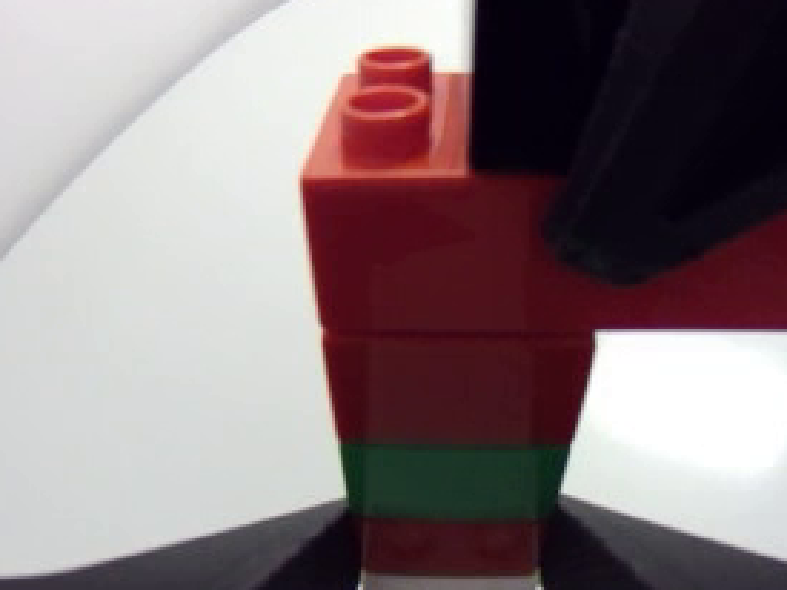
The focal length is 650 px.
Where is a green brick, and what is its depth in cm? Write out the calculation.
Location: (413, 482)
Endpoints: (347, 480), (558, 484)
Span in pixels = √((558 − 347)² + (484 − 480)²) = 211 px
Physical span ≈ 3.0 cm
Depth = focal length × physical span ÷ span in pixels = 650 × 3.0 ÷ 211 = 9.2 cm
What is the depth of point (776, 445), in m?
0.268
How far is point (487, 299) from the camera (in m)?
0.068
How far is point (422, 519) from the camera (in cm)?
9.6
